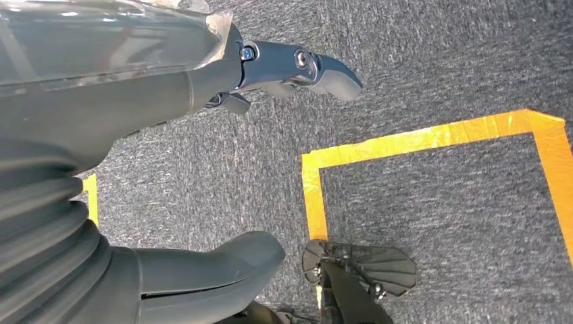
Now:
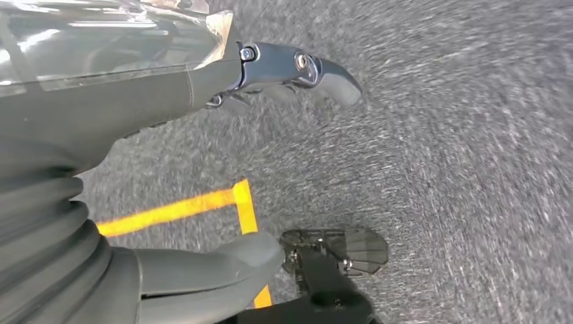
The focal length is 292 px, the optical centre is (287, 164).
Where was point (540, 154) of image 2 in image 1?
out of view
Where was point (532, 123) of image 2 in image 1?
out of view
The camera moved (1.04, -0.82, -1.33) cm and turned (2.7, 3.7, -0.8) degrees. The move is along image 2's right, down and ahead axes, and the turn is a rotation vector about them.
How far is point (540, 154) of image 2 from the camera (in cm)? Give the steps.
In image 1: out of view, so can't triangulate
Depth ≈ 39.6 cm
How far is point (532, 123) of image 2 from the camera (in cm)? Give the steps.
In image 1: out of view, so can't triangulate
Depth ≈ 40.2 cm
